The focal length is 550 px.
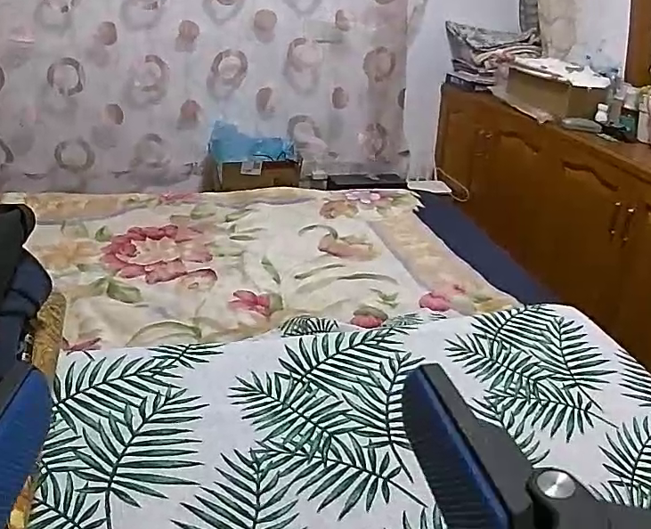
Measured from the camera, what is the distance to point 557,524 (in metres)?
0.07

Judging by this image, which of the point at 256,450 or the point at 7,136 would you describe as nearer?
the point at 256,450

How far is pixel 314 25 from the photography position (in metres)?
1.95

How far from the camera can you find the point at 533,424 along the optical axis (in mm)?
410

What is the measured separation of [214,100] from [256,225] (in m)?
0.86

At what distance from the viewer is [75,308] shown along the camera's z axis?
90.8 centimetres

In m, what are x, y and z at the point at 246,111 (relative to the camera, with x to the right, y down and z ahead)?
(-0.290, -0.575, 2.006)

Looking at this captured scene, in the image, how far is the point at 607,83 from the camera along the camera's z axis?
1692 mm

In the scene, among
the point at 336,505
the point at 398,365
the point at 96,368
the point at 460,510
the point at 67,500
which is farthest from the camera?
the point at 398,365

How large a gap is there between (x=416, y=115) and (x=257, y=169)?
2.563 ft

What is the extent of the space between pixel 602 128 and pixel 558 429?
62.14 inches

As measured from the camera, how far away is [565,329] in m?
0.53

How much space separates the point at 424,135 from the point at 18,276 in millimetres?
2142

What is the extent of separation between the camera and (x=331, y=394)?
43.1 centimetres

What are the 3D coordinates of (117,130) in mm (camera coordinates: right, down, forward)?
(-753, -491, 1869)

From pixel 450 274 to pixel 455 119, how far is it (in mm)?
1193

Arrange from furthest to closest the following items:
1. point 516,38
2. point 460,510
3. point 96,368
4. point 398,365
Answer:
1. point 516,38
2. point 398,365
3. point 96,368
4. point 460,510

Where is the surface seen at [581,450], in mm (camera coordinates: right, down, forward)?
(206, 145, 383)

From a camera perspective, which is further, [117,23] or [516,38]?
[516,38]

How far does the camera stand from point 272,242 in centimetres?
124.7

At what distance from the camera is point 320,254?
4.017 ft

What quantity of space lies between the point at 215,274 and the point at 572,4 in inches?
70.06

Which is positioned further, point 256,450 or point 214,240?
point 214,240
